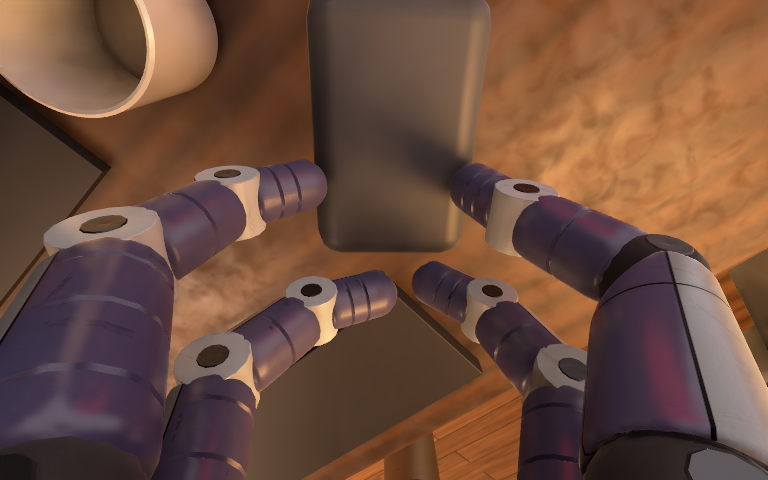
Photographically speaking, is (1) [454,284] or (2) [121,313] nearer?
(2) [121,313]

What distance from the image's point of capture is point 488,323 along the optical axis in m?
0.17

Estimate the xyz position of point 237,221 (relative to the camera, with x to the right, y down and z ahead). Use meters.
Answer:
(-0.058, -0.007, 0.142)

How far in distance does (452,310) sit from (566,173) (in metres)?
0.21

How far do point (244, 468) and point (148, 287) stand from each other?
0.223ft

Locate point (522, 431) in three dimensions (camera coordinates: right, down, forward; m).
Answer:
(0.050, 0.069, 0.130)

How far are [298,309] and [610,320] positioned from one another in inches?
4.91

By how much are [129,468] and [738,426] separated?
9.2 cm

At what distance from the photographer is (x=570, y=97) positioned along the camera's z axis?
29.0cm

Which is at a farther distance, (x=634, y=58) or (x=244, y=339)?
(x=634, y=58)

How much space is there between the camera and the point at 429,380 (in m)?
0.41

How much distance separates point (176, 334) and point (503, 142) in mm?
392

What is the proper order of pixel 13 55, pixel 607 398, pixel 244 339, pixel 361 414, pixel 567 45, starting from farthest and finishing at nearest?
1. pixel 361 414
2. pixel 567 45
3. pixel 13 55
4. pixel 244 339
5. pixel 607 398

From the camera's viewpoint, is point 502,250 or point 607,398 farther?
point 502,250

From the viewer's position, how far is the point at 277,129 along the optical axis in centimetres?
29.6

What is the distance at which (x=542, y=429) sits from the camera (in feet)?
0.40

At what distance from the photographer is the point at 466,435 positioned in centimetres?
175.5

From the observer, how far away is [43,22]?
0.21 m

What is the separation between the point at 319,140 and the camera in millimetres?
188

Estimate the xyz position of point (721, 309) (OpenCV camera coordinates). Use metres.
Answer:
(0.077, 0.016, 0.082)

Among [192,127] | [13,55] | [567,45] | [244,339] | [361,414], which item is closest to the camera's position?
[244,339]

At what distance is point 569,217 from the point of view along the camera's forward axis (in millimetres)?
128
